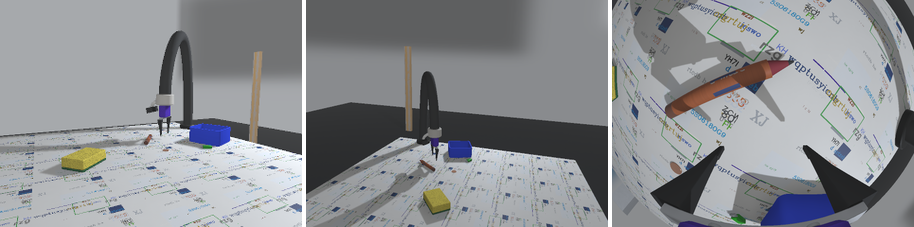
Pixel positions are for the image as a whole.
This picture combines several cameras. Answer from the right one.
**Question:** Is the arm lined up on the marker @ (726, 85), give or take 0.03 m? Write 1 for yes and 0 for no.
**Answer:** 0

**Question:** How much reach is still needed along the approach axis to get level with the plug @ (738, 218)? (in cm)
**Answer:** 1.2

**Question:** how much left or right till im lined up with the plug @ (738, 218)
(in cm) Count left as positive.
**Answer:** 4.8

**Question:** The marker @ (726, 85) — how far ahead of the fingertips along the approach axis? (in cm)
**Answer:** 0.5

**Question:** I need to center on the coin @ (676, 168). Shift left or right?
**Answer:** left

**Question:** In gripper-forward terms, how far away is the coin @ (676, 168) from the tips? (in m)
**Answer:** 0.021

